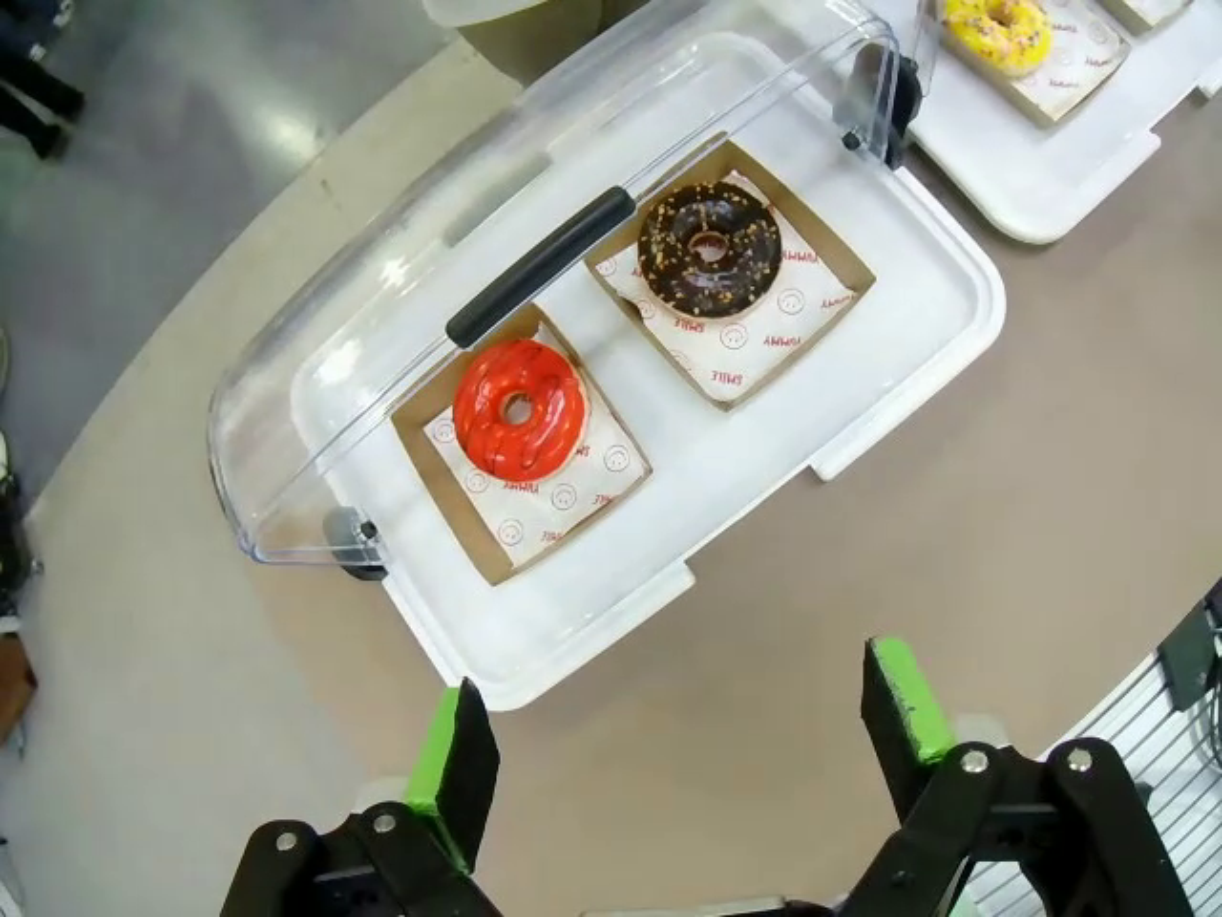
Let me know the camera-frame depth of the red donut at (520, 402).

46.0cm.

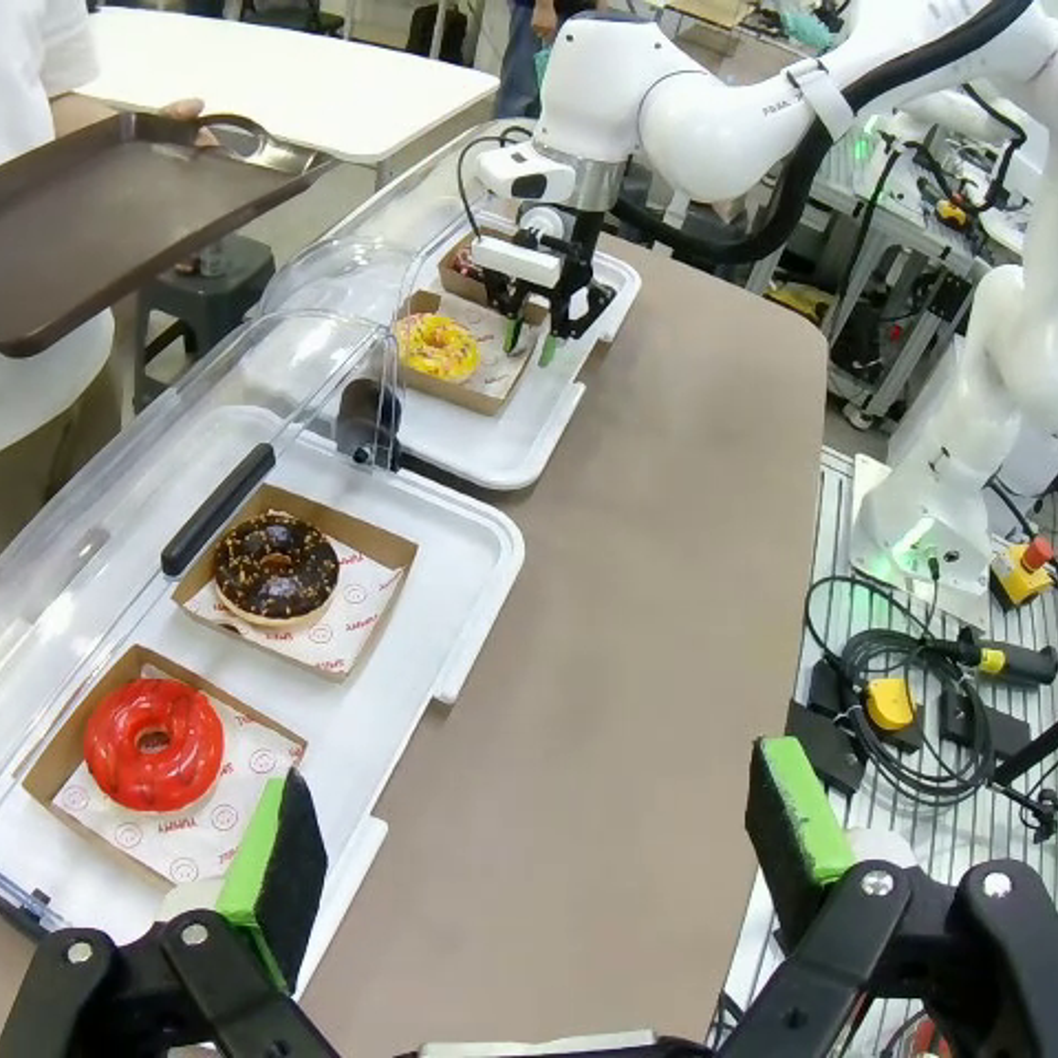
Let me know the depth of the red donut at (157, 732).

48.5cm.

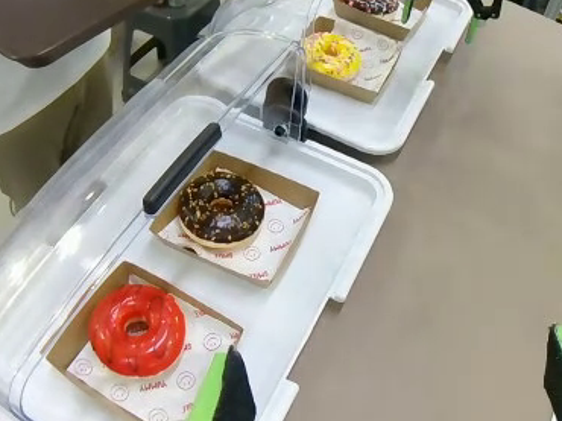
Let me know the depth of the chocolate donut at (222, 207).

57.1cm.

